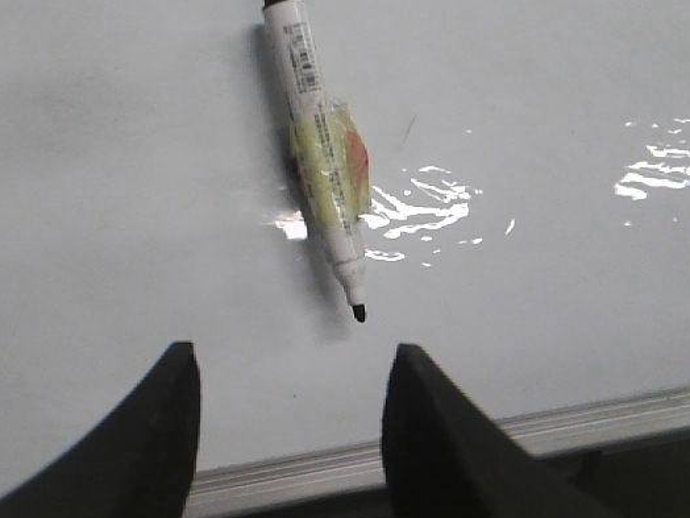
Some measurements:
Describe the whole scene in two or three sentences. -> A marker with a white barrel and a dark tip lies on a glossy whitish surface, with something yellowish and red around its middle. Two dark gripper fingers reach in from the bottom of the picture. Bright reflections shine on the surface to the right, and its edge runs along the bottom with a dark area beyond it.
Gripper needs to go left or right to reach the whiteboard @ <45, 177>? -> Left.
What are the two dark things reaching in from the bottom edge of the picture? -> They are the fingers of a gripper.
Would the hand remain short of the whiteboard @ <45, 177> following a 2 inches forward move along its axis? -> Yes.
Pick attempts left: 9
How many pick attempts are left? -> 9 pick attempts
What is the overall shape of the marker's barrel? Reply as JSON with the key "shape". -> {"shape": "cylinder"}
